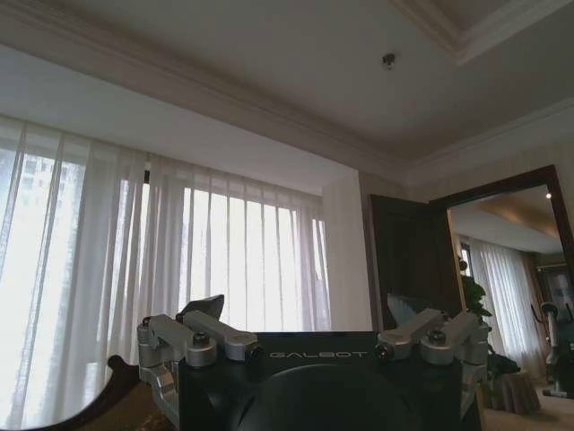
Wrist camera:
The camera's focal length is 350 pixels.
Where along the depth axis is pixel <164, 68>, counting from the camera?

The camera is 182.6 centimeters from pixel <164, 68>.

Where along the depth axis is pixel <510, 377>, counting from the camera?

The camera is 388.4 centimeters from pixel <510, 377>.

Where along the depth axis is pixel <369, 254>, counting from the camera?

The camera is 253.6 centimeters from pixel <369, 254>.

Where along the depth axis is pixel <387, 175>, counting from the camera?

The camera is 293.3 centimeters from pixel <387, 175>.

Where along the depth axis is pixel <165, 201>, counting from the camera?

The camera is 263.8 centimeters from pixel <165, 201>.

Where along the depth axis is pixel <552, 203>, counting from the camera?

The camera is 222.8 centimeters from pixel <552, 203>.

